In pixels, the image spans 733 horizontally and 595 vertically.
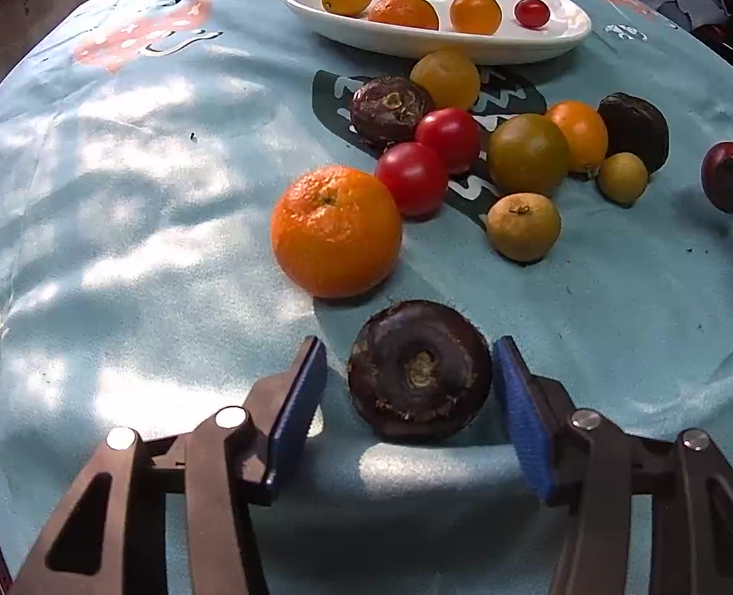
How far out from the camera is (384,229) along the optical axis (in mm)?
124

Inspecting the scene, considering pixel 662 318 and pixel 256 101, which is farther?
pixel 256 101

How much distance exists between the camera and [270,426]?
0.084 metres

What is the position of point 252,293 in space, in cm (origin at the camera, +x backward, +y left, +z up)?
(-14.5, 4.3, 0.1)

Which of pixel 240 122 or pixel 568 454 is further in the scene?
pixel 240 122

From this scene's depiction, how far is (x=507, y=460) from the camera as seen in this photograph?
9.5 centimetres

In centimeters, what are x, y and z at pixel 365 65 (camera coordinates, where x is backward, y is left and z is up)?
(-22.0, 0.3, 14.8)

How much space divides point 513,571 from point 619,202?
169mm

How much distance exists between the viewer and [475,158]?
0.161m

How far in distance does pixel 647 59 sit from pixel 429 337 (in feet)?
1.113

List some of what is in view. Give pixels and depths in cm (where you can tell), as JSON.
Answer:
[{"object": "dark brown wrinkled fruit", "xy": [419, 370], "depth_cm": 10.9}, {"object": "white oval dish", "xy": [560, 32]}]

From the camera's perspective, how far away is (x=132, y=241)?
0.517ft

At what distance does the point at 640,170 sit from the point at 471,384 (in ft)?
0.453

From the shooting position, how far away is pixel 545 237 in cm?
13.0

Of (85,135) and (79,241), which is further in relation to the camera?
(85,135)

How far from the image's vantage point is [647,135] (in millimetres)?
145

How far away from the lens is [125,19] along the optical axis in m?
0.303

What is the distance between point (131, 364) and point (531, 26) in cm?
36.0
